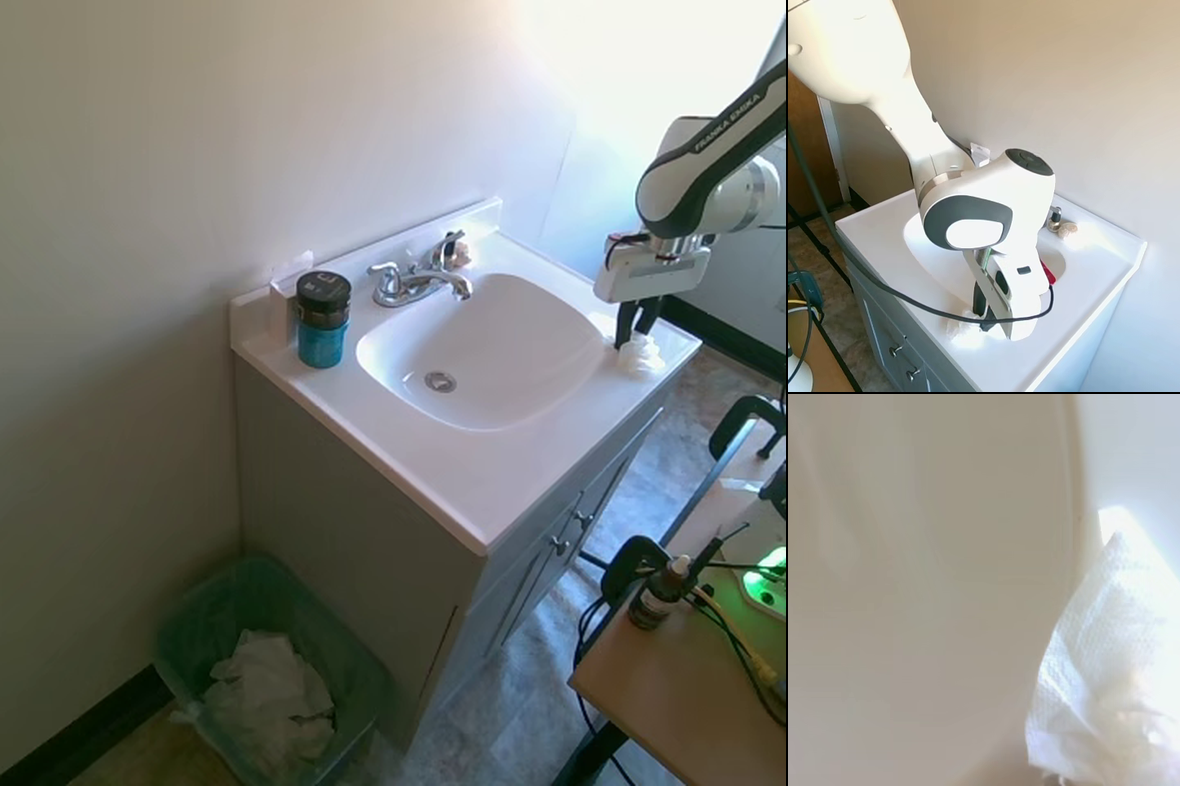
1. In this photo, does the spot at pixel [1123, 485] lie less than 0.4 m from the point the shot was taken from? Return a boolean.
True
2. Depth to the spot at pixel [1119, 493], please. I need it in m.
0.182 m, roughly.
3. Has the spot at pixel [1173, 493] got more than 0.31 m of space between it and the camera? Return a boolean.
False
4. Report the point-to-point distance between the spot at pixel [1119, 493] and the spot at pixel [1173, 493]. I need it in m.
The distance is about 0.019 m.
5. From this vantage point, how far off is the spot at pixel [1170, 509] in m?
Estimated at 0.179 m.
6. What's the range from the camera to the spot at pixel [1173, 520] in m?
About 0.179 m from the camera.
